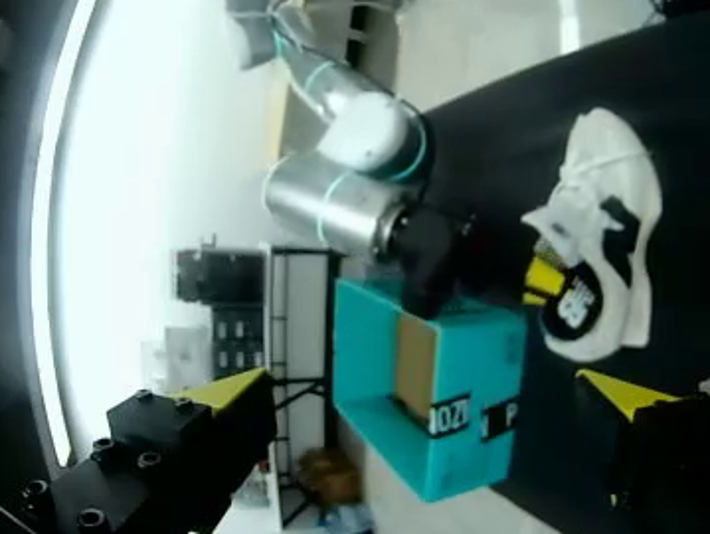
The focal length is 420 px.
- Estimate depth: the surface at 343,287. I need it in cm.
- Somewhere near 88.7cm.
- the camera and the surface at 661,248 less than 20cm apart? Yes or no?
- No
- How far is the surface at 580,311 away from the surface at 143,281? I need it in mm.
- 3139mm
